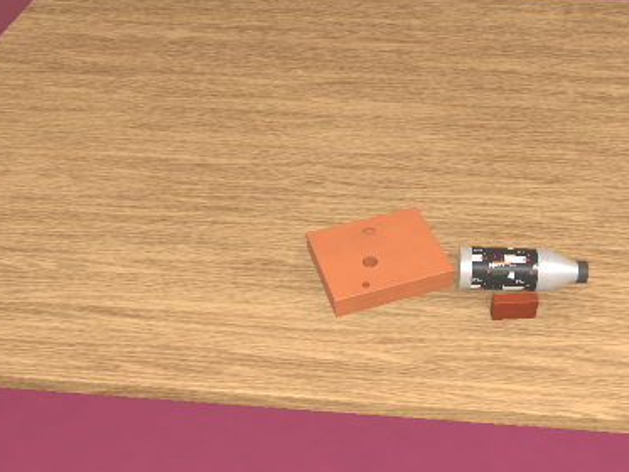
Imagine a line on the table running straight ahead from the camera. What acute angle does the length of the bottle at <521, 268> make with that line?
80°.
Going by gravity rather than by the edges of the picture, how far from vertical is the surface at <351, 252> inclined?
90°.
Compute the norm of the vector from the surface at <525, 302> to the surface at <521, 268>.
4.7 centimeters.
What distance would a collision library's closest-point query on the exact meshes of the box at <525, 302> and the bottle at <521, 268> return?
1.6 centimeters.
